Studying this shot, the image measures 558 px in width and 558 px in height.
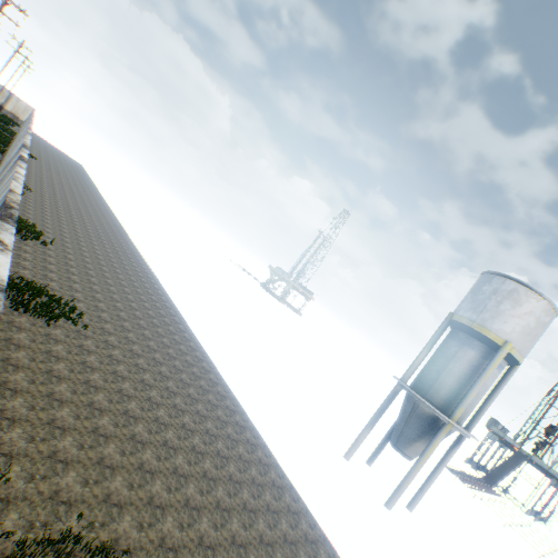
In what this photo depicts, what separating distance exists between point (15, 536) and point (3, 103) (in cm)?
7793

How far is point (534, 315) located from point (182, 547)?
686 inches

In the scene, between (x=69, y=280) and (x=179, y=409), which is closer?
(x=179, y=409)

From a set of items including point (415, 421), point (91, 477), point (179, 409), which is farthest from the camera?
point (415, 421)

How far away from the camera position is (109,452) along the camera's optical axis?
27.8 ft

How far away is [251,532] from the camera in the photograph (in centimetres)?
897

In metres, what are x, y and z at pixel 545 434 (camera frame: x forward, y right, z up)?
(51.53, 41.40, -24.19)

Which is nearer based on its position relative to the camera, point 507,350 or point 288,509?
point 288,509

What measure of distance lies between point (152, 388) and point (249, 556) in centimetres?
623

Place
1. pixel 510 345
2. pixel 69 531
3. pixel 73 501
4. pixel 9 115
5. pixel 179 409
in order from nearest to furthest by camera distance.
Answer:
pixel 69 531 → pixel 73 501 → pixel 179 409 → pixel 510 345 → pixel 9 115

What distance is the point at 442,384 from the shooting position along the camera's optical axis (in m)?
17.2

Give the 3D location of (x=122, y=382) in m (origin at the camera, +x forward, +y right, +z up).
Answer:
(11.60, -4.93, -3.35)

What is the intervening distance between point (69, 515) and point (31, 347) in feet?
17.8

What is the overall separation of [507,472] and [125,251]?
54289 mm

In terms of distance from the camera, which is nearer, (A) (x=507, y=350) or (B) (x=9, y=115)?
(A) (x=507, y=350)

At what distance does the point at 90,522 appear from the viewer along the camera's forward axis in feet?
20.9

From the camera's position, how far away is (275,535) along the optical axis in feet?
31.0

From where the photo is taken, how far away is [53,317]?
12.2 metres

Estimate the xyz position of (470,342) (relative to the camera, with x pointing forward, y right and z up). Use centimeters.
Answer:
(1728, 976, -328)

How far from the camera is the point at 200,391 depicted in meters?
14.7

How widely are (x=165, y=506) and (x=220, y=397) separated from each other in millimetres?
7410

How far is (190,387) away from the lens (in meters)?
14.4

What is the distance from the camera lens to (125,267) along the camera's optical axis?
24.8 meters
